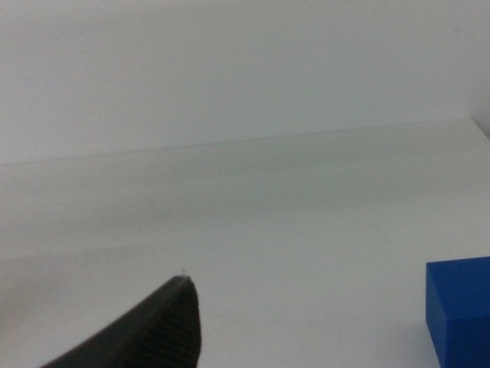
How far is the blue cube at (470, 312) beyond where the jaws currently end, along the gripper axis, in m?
0.128 meters
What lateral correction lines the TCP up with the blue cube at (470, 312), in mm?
right by 76 millimeters
